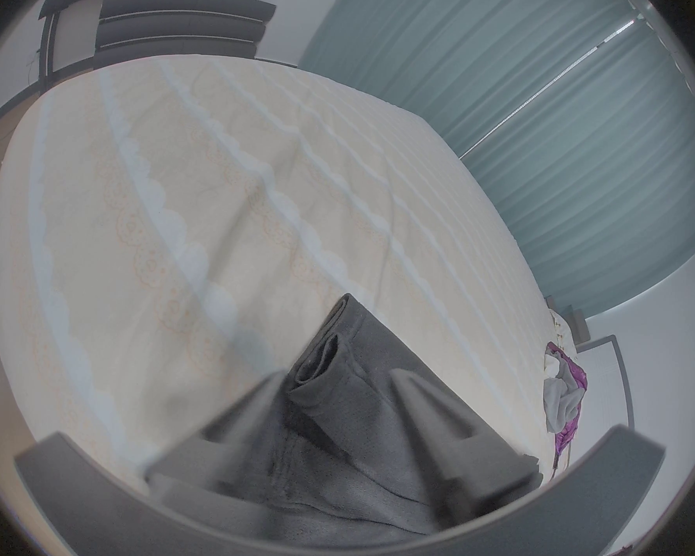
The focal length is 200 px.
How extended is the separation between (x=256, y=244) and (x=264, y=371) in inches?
2.90

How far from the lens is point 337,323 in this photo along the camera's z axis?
121mm

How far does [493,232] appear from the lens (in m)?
0.56

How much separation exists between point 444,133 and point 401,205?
1325 millimetres

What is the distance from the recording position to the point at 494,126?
888 mm

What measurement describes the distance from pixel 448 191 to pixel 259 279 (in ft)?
1.54

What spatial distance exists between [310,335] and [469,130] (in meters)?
1.53

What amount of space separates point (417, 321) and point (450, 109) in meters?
1.50

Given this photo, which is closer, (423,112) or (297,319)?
(297,319)

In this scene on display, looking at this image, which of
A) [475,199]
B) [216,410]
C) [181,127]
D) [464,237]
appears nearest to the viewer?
[216,410]

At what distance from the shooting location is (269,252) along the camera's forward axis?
120 millimetres

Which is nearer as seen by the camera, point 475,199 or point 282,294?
point 282,294

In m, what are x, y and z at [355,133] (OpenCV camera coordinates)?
(0.013, -0.224, 0.273)

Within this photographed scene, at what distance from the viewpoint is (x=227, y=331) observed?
0.294 feet

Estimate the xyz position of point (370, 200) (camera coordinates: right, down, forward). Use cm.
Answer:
(2.5, -8.3, 20.8)

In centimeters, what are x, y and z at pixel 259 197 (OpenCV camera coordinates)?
(-6.1, -5.6, 12.9)

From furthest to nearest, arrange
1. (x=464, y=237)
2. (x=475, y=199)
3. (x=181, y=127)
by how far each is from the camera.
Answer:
(x=475, y=199) → (x=464, y=237) → (x=181, y=127)

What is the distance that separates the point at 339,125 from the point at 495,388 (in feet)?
1.44

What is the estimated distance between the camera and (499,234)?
63.0 cm

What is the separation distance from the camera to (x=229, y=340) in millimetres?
89

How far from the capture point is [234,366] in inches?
3.38

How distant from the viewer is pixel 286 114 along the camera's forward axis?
7.79 inches
